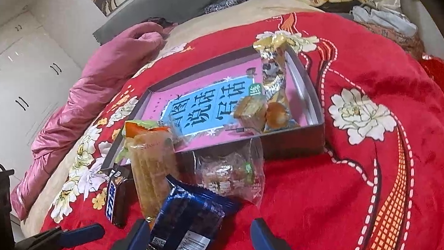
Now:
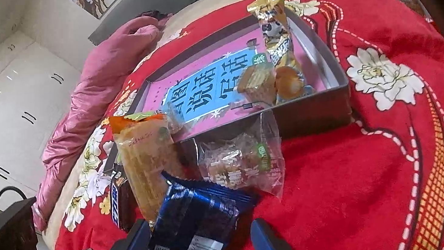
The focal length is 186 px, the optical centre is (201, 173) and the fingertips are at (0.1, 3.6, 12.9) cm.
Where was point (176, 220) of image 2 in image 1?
[174, 216]
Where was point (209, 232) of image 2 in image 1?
[200, 229]
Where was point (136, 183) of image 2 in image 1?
[141, 183]
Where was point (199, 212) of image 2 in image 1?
[194, 212]
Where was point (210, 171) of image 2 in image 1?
[205, 179]
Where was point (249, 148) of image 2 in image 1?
[238, 165]
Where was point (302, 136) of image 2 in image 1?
[282, 159]
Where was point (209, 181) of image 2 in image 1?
[203, 187]
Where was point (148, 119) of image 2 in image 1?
[156, 130]
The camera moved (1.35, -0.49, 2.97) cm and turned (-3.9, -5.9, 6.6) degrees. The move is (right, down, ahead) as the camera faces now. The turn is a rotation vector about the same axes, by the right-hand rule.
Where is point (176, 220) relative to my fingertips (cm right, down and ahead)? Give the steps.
In image 1: (174, 216)
Lens distortion: small
With the camera's turn undone = (174, 216) rotated by (3.9, 5.9, -6.6) degrees = (198, 204)
Shift in x = 198 − 176 = 22 px
Pixels from centre = 198 − 201 = -3 px
Depth = (focal length × move right − pixels from centre × move ahead) ÷ shift = (186 × 1.35 − (-3) × 2.97) ÷ 22 = (251.1 − (-8.91)) ÷ 22 = 260.01 ÷ 22 = 11.8 cm
Right of the camera ≈ -1.7 cm
Down from the camera ≈ 3.1 cm
From the fingertips = (right, down, depth) − fingertips = (-1.7, 3.1, 11.8) − (0.1, 3.6, 12.9) = (-1.8, -0.5, -1.1) cm
Between the fingers? yes
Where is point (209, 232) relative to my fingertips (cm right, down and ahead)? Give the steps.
In image 1: (200, 229)
Lens distortion: small
With the camera's turn undone = (200, 229) rotated by (3.9, 5.9, -6.6) degrees = (225, 214)
Shift in y = 214 − 232 = -18 px
Pixels from centre = 214 − 173 = 41 px
Depth = (focal length × move down − pixels from centre × move ahead) ÷ shift = (186 × (-0.49) − 41 × 2.97) ÷ (-18) = (-91.14 − 121.77) ÷ (-18) = -212.91 ÷ (-18) = 11.8 cm
Right of the camera ≈ 0.5 cm
Down from the camera ≈ 3.9 cm
From the fingertips = (right, down, depth) − fingertips = (0.5, 3.9, 11.8) − (0.1, 3.6, 12.9) = (0.4, 0.3, -1.1) cm
Between the fingers? yes
